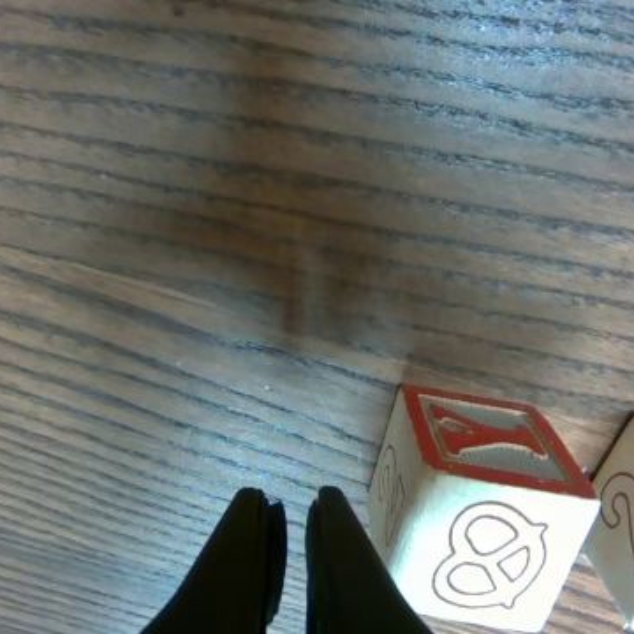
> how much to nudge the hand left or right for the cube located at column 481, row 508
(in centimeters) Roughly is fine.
right by 3
